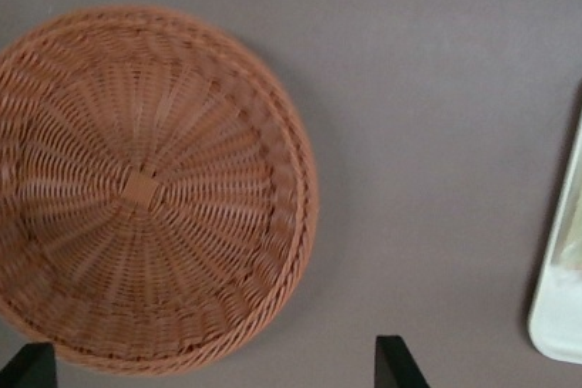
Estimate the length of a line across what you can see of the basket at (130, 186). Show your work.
Physical size ≈ 29.0 cm
Opposite edges: (130, 7), (130, 373)
Size in pixels = 373 - 7 = 366 px
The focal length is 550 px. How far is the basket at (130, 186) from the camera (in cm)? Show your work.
Distance from the camera = focal length * physical size / size in pixels = 550 * 29.0 / 366 = 43.6 cm
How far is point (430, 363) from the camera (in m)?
0.502
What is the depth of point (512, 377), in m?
0.502
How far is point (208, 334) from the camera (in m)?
0.455
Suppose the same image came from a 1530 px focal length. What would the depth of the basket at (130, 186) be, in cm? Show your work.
Distance from the camera = focal length * physical size / size in pixels = 1530 * 29.0 / 366 = 121.2 cm
